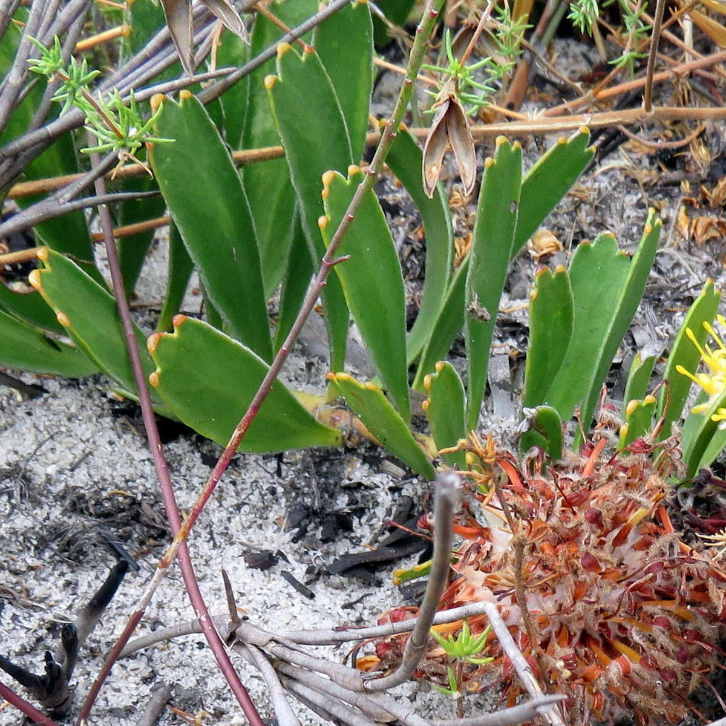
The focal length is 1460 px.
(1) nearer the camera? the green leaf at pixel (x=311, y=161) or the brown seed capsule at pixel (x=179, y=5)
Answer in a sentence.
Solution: It's the brown seed capsule.
